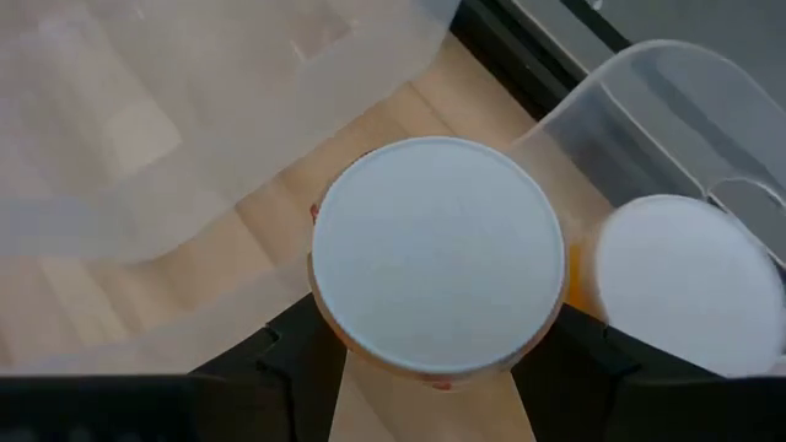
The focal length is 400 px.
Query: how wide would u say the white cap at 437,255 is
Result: around 0.043 m
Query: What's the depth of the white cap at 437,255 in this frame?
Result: around 0.068 m
